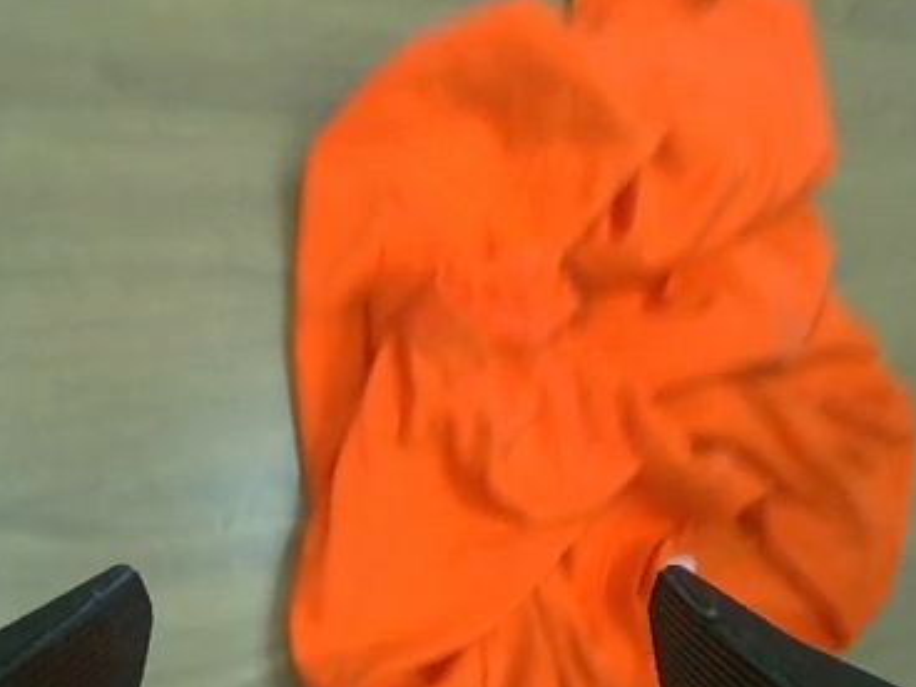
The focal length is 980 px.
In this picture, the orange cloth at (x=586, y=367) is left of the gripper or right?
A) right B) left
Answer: A
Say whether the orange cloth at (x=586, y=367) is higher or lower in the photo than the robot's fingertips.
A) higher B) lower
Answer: A
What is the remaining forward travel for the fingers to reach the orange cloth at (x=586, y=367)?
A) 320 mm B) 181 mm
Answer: B
